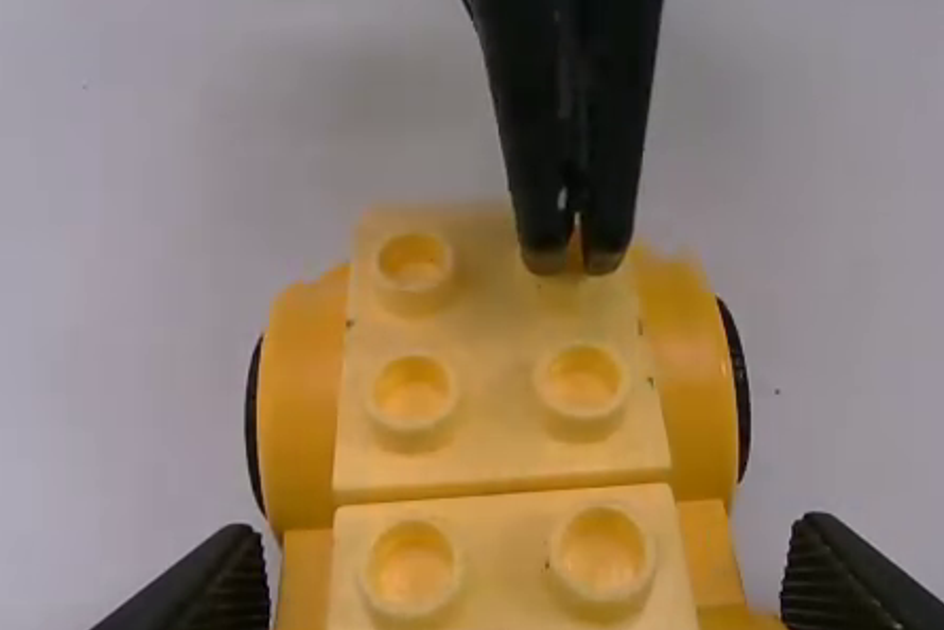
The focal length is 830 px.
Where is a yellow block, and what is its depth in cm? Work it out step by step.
Location: (495, 376)
Endpoints: (345, 357), (642, 337)
Size in the image = sqrt((642 - 345)^2 + (357 - 337)^2) = 298 px
Physical size ≈ 3.2 cm
Depth = focal length * physical size / size in the image = 830 * 3.2 / 298 = 8.9 cm
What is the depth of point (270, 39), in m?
0.196
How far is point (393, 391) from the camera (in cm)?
8.5
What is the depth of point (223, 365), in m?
0.136
